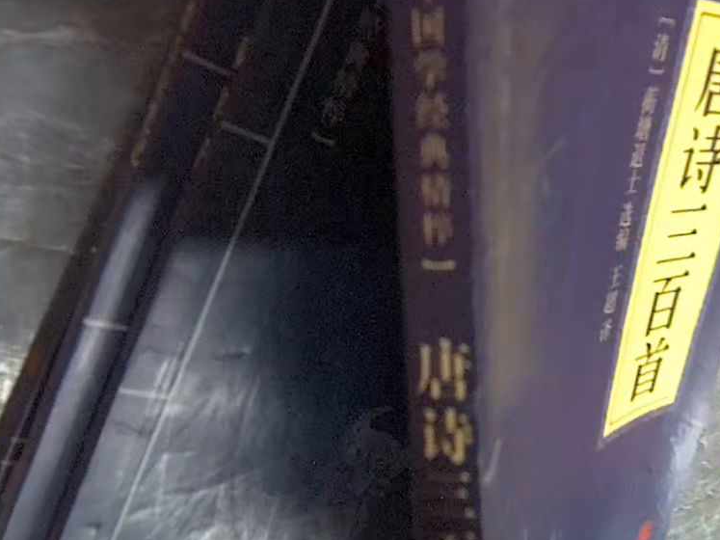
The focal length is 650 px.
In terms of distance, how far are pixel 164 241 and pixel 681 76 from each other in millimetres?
106

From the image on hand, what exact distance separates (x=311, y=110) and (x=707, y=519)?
271 mm

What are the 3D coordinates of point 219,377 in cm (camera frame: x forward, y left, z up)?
(14.1, 2.7, -2.0)

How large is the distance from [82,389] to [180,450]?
0.88 inches

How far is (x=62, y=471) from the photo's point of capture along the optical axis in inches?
5.58

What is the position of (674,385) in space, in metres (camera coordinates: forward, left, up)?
(0.161, -0.083, -0.028)

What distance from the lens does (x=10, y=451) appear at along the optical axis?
0.159 meters

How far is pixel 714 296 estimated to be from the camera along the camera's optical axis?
160 millimetres

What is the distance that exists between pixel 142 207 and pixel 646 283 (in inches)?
4.08

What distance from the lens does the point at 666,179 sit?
12.7 cm

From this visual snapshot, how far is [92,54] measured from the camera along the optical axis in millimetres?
142

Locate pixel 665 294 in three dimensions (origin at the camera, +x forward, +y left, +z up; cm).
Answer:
(14.3, -7.2, -0.5)

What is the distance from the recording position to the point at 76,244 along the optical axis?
0.510 feet

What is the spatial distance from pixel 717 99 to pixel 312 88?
0.087 meters

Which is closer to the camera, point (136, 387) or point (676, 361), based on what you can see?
point (136, 387)

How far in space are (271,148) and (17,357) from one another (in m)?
0.080

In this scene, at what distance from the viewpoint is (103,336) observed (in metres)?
0.135

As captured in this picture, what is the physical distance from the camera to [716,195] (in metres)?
0.144

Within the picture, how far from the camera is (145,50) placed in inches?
5.67
